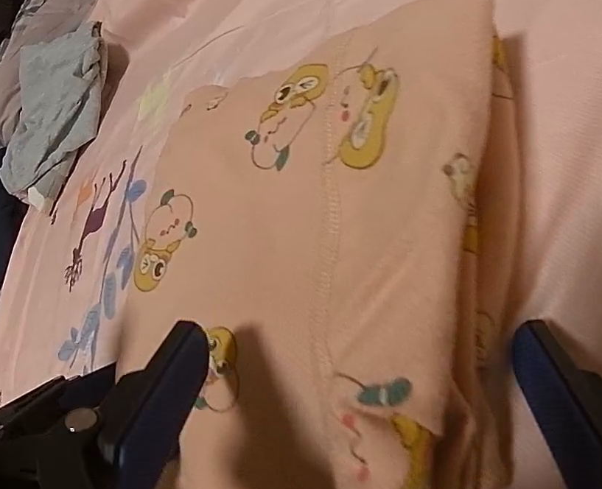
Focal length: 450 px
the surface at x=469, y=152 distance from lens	9 centimeters
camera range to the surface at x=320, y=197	14 centimeters
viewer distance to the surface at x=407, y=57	12 centimeters
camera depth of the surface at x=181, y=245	19 centimeters
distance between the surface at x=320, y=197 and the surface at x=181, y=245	8 centimeters
